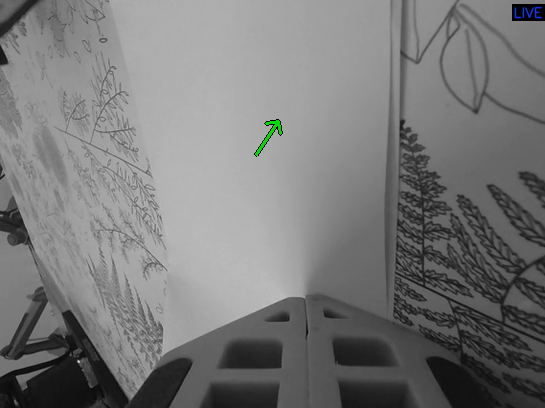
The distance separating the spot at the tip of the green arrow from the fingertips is 4.8 cm.
